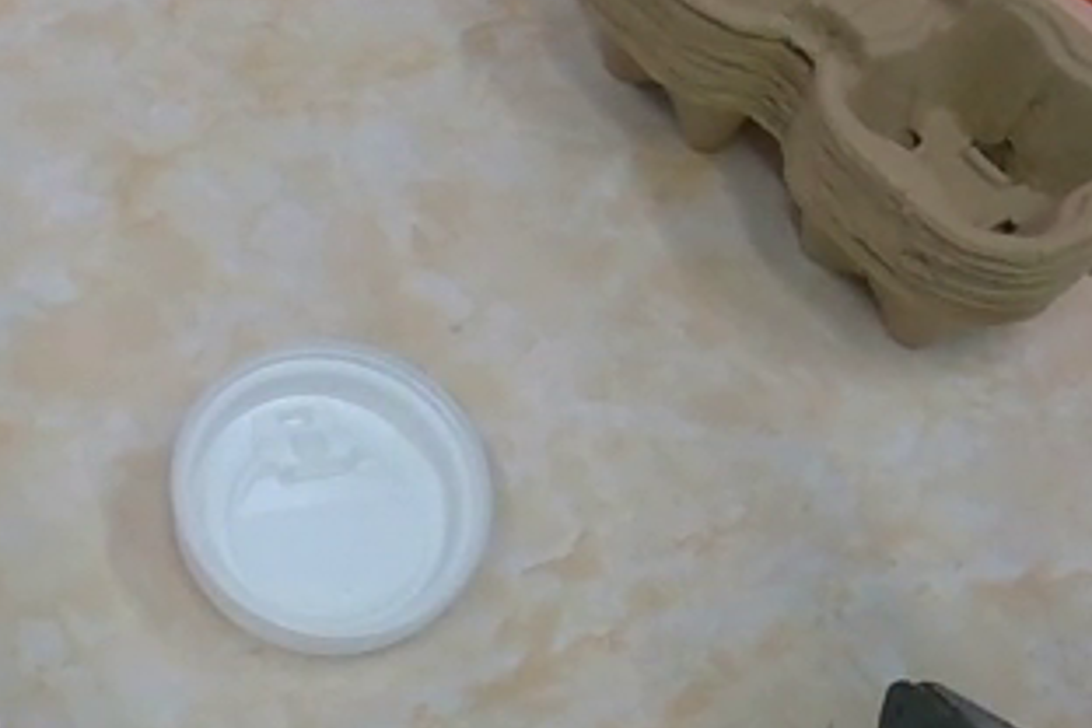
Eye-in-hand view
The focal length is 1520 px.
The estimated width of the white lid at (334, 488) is 9.4 centimeters.
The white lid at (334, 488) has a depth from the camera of 45.0 centimeters.
